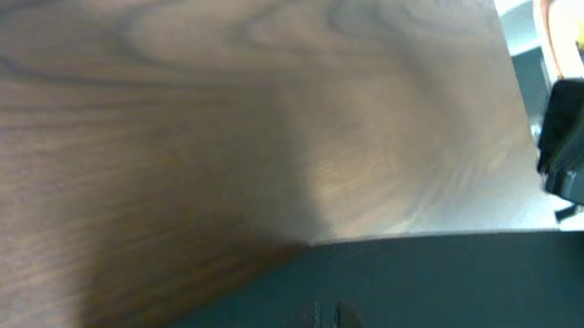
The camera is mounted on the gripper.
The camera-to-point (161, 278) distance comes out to eleven inches.
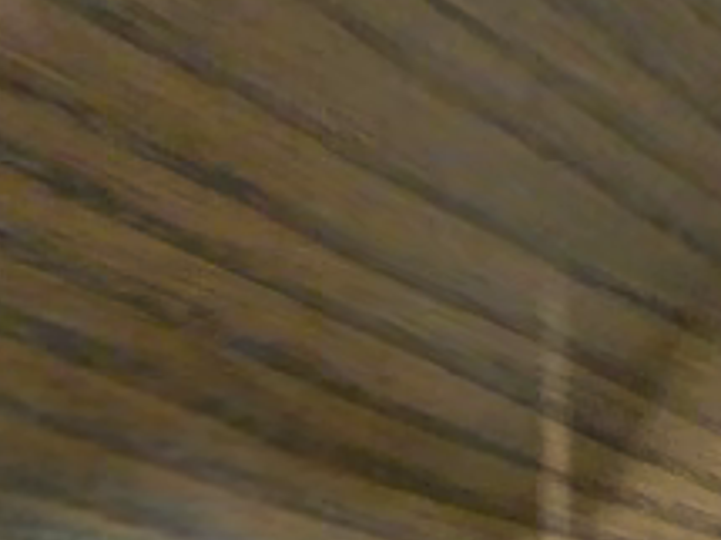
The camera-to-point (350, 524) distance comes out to four inches.
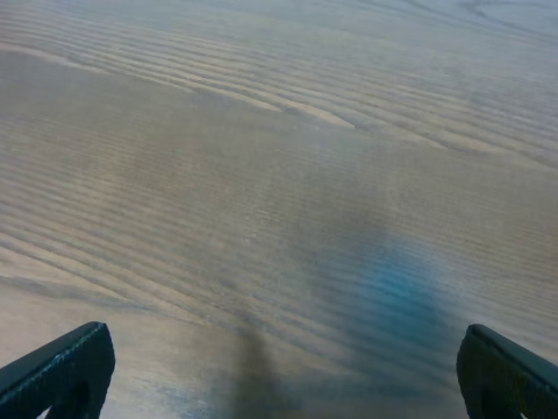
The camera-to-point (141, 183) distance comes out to ten inches.
